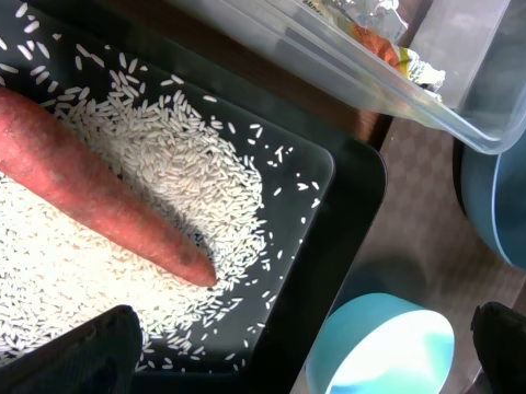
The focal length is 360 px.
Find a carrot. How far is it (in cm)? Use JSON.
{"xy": [6, 126], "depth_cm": 12.5}
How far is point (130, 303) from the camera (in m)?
0.192
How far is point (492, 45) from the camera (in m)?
0.177
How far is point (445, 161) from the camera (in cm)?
27.7
